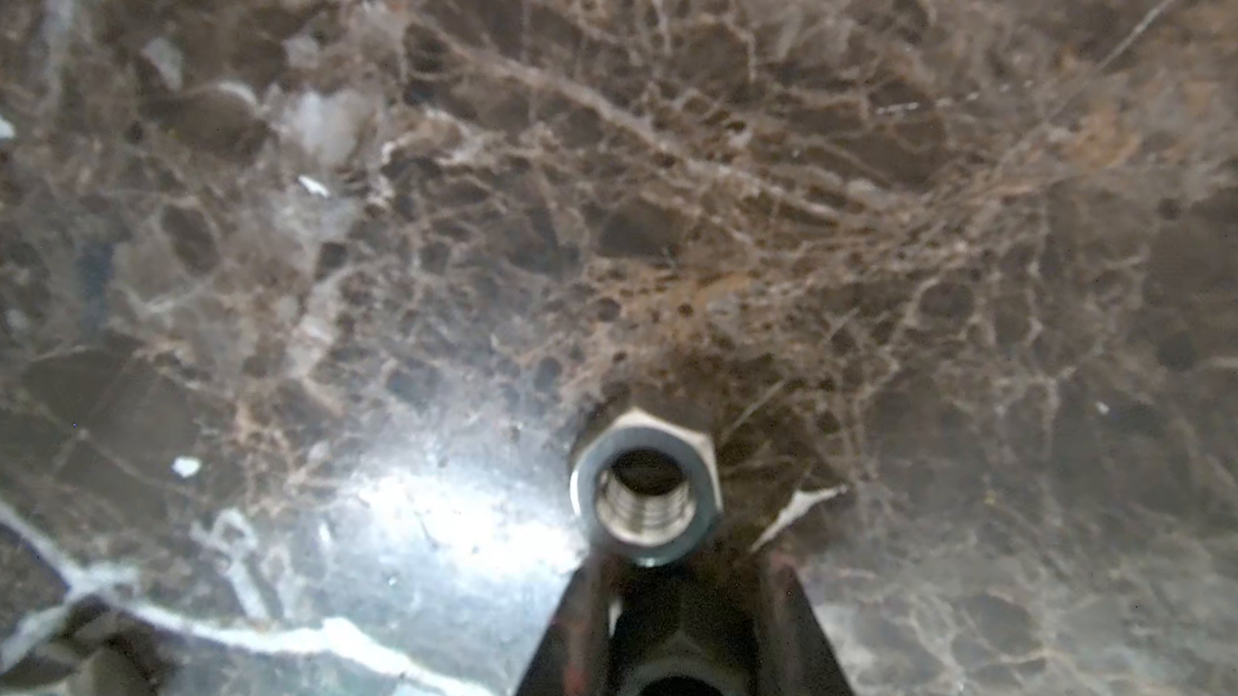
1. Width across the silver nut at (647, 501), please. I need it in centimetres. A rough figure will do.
Around 2 centimetres across.
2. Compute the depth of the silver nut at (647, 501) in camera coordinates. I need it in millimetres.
Maybe 92 millimetres.
